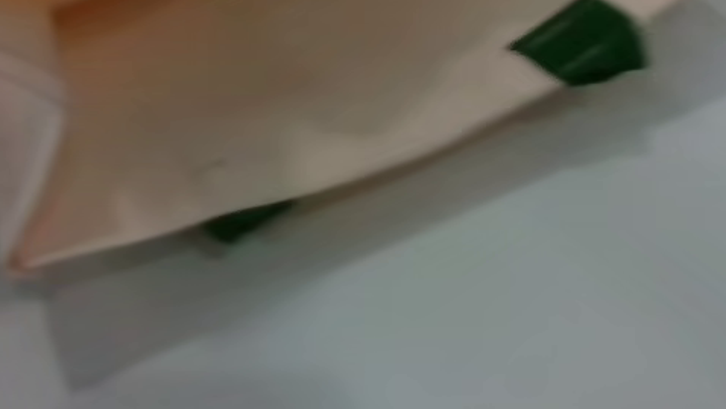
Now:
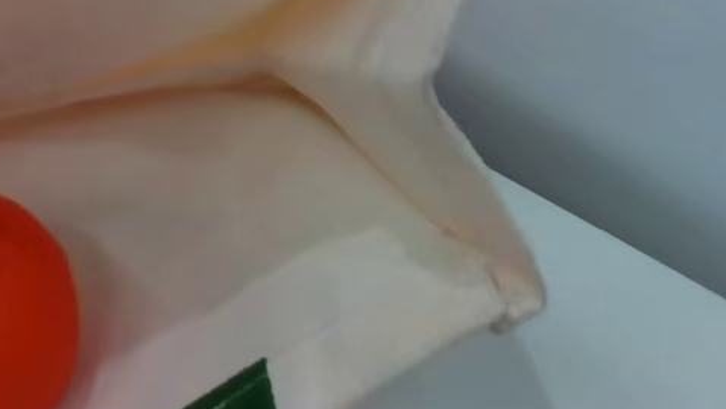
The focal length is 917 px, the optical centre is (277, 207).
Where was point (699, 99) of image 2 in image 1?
out of view
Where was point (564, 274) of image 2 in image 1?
out of view
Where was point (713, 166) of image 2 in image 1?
out of view
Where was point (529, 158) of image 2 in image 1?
out of view
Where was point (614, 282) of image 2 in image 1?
out of view
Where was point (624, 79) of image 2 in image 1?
out of view
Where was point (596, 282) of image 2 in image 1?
out of view
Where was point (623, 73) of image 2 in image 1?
out of view
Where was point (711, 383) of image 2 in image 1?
out of view
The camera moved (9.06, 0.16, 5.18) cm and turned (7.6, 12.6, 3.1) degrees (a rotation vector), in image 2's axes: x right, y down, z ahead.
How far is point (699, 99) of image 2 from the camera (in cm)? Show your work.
In image 1: out of view, so can't triangulate
Estimated depth ≈ 37.7 cm
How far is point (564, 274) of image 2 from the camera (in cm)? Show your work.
In image 1: out of view, so can't triangulate
Estimated depth ≈ 38.1 cm
